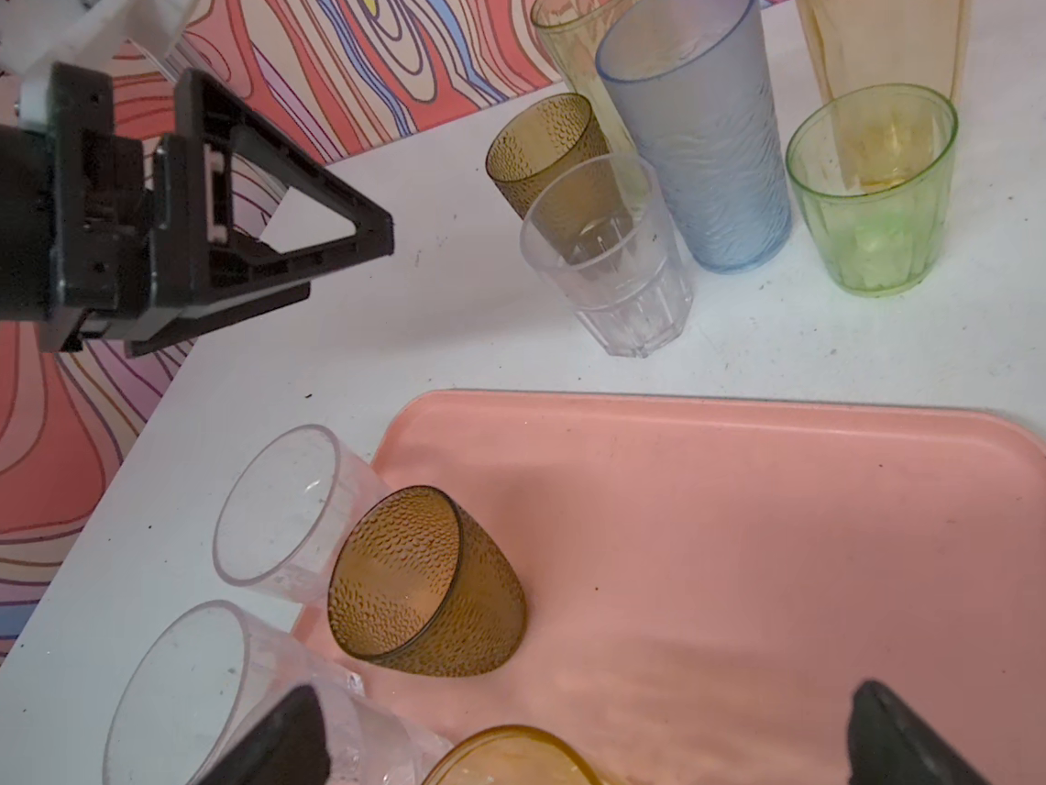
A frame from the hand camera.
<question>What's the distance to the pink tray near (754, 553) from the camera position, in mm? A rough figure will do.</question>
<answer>roughly 285 mm</answer>
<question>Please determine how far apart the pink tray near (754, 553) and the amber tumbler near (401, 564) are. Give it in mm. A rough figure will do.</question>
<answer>roughly 170 mm</answer>
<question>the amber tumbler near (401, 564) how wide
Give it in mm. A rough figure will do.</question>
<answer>roughly 93 mm</answer>
